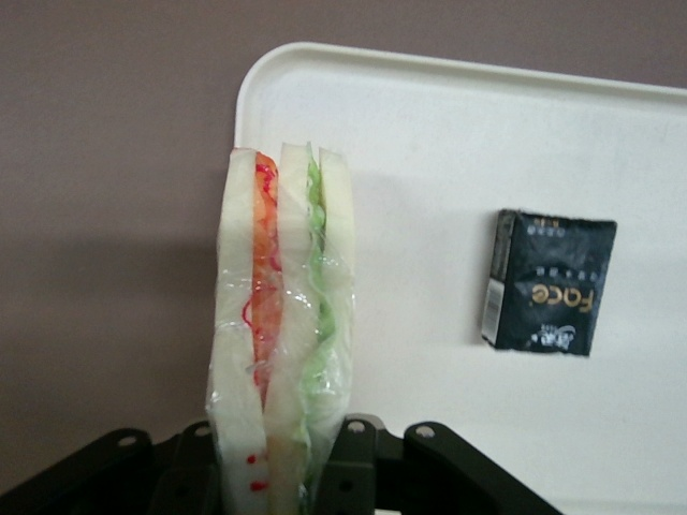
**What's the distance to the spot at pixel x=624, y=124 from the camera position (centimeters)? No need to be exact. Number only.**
23

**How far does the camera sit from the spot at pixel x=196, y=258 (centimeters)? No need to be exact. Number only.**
23

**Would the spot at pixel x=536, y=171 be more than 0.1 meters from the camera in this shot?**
Yes.

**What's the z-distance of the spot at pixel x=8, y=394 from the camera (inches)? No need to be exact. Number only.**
9

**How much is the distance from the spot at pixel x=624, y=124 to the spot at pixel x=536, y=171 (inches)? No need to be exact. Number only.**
2

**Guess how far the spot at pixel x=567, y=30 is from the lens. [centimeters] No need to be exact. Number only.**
22

